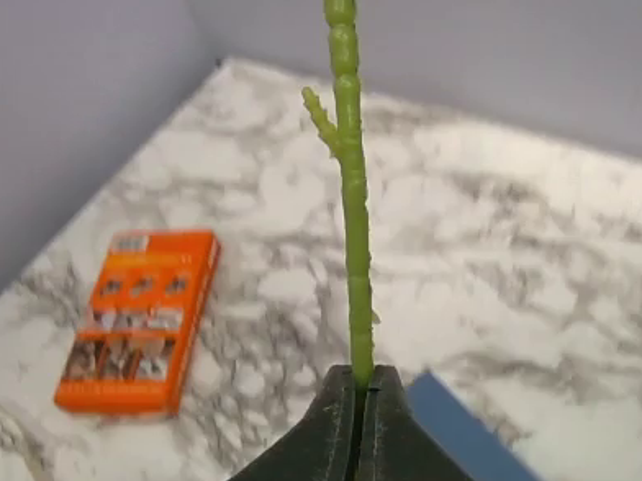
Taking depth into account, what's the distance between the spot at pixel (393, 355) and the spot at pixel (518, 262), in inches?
5.4
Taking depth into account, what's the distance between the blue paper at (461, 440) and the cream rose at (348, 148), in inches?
14.6
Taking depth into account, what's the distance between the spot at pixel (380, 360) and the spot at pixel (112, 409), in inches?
8.6
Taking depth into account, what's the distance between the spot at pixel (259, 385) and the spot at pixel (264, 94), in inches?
14.6
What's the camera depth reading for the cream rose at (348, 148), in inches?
5.4
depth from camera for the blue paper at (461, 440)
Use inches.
17.9
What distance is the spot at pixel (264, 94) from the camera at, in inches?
30.1
